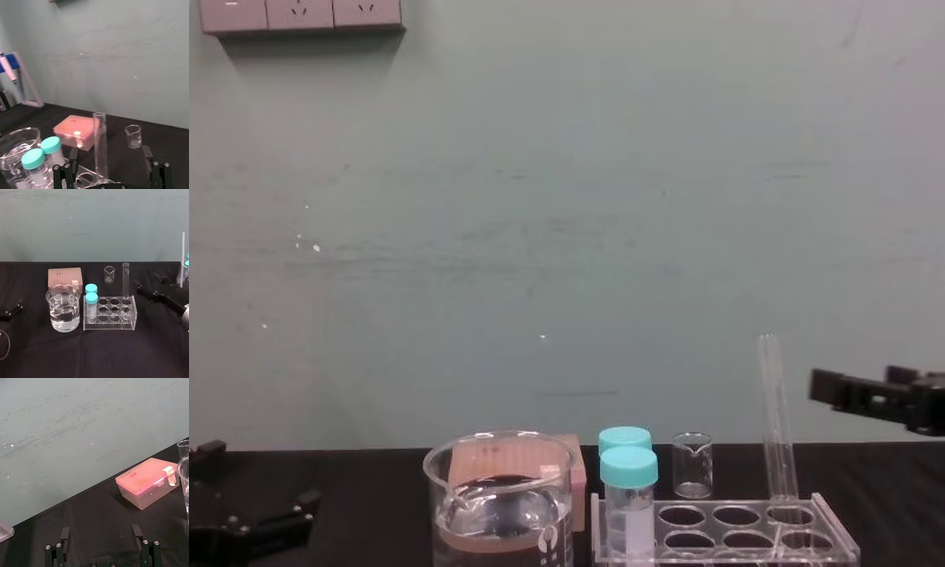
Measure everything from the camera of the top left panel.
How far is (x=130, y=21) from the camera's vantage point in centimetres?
67.3

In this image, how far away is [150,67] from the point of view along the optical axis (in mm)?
699

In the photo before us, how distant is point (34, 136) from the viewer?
34.9cm

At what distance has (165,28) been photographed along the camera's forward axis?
603 millimetres

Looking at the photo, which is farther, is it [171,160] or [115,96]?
[115,96]

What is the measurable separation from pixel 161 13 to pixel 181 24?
0.280ft

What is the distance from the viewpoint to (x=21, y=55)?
1.29m

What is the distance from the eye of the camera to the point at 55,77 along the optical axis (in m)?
1.14

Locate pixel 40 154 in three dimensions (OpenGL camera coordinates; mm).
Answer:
(-89, -100, -258)

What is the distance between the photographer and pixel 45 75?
1.21 m

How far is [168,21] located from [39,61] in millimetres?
906

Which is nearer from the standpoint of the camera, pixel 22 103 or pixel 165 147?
pixel 165 147

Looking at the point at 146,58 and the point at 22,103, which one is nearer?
the point at 146,58

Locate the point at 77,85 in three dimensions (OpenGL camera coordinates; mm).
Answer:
(-113, 64, -1038)

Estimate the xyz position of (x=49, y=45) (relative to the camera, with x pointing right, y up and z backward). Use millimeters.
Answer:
(-294, 326, -1038)

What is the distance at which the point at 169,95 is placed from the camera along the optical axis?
698mm

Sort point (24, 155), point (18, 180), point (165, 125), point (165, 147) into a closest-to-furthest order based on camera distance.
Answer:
1. point (24, 155)
2. point (18, 180)
3. point (165, 147)
4. point (165, 125)

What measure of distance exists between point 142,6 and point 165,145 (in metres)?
0.54

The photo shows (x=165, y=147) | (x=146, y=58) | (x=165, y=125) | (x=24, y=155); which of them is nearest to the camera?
(x=24, y=155)

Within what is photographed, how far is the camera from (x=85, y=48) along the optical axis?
0.88m

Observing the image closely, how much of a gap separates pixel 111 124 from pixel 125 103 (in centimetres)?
36.7

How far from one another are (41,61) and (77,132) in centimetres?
88.8

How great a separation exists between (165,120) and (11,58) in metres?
0.79
